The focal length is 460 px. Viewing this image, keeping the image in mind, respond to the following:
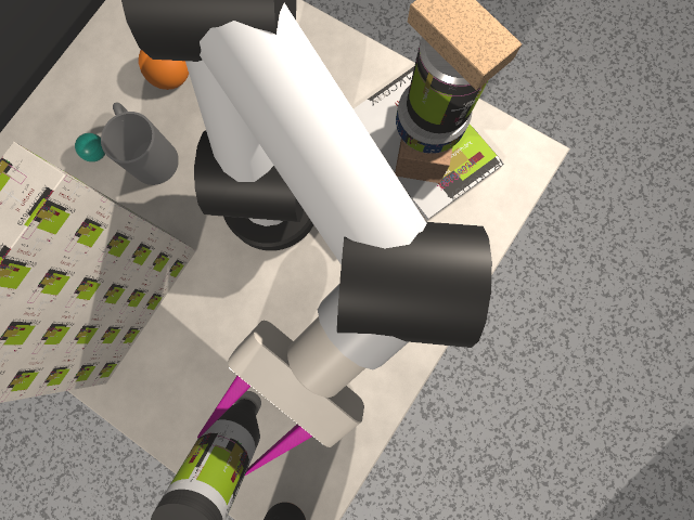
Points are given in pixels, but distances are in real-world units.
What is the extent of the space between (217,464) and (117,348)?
23.4 centimetres

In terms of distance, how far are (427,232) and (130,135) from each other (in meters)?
0.47

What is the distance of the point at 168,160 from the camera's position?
2.013 feet

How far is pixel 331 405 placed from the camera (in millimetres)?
409

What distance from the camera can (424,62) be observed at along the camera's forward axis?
0.43 metres

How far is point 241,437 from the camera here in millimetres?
465

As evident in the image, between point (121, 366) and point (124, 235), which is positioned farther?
point (121, 366)

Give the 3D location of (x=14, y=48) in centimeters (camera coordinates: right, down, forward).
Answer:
(-64.8, -41.4, 86.7)

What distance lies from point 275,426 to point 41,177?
0.40 meters

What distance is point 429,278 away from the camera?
33.0cm

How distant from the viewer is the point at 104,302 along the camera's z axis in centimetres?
47.9

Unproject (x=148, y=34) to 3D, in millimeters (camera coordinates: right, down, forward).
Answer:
(-143, -163, 325)

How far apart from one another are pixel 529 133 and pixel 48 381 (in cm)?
66.2

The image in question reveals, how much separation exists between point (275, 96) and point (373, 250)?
0.13 m

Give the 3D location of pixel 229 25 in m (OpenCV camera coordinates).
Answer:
(-0.081, -0.162, 0.314)

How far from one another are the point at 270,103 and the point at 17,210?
0.20 metres

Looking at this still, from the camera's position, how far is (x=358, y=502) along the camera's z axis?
4.551ft

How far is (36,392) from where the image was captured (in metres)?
0.45

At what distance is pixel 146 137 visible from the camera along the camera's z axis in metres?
0.64
